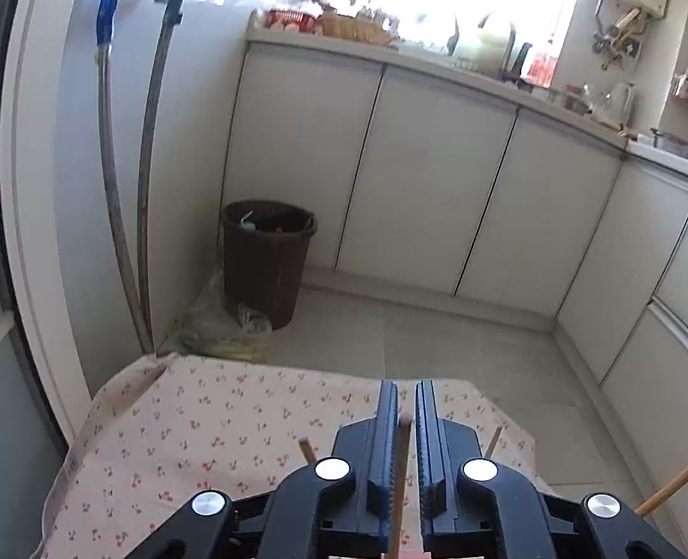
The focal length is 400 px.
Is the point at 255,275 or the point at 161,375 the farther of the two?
the point at 255,275

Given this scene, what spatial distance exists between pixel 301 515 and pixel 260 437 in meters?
0.424

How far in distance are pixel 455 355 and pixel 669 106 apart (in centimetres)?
131.5

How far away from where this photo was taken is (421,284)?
1273 millimetres

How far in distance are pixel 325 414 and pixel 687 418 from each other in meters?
0.783

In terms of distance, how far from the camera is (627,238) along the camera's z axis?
0.938 metres

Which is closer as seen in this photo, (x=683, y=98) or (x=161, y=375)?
(x=161, y=375)

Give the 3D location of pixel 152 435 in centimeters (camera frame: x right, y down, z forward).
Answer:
(-24.2, 18.4, 41.9)

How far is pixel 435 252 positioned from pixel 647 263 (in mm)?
645

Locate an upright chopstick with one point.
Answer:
(399, 486)

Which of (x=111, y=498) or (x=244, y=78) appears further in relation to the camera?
(x=244, y=78)

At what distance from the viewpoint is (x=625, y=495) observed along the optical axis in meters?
0.682

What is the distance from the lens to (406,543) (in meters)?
0.344

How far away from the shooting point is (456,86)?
0.975 meters

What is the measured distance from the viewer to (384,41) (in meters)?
1.052

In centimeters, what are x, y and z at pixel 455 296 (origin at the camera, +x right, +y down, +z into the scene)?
(37.2, 5.7, 128.4)

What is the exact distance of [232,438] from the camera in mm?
439

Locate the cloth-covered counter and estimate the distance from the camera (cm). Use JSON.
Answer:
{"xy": [184, 454], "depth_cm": 40.4}

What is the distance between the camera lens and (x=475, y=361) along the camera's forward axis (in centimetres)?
112.5
